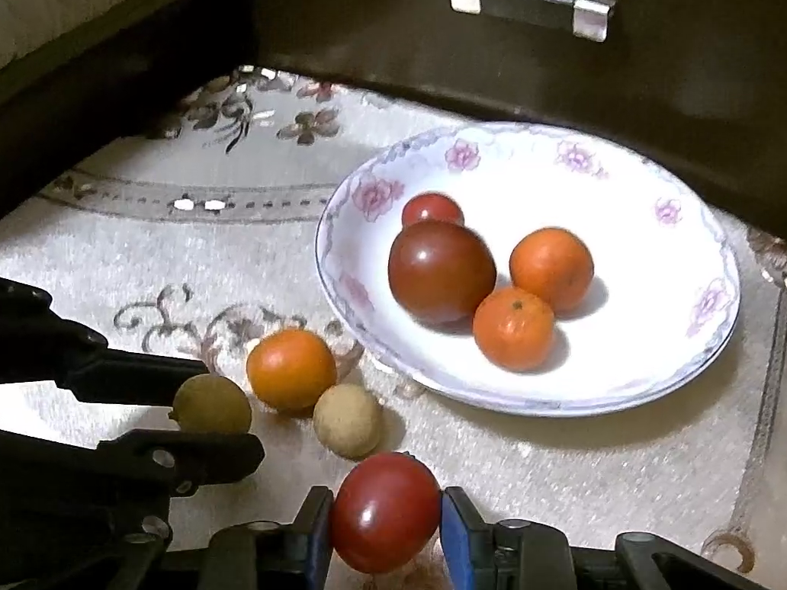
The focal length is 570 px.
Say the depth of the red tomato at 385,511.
approx. 0.129 meters
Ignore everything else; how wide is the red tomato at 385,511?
approx. 0.031 meters
